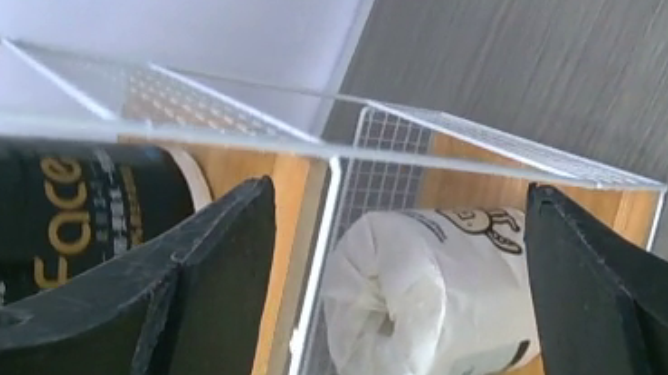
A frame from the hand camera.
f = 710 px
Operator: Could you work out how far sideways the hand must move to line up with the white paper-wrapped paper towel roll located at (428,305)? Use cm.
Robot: 1.3 centimeters to the right
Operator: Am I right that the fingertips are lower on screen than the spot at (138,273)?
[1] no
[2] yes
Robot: 1
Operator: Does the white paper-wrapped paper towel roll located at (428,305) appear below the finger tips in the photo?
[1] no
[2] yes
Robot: 2
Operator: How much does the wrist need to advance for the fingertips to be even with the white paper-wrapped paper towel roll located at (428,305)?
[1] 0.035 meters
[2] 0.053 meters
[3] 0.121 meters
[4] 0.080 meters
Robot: 4
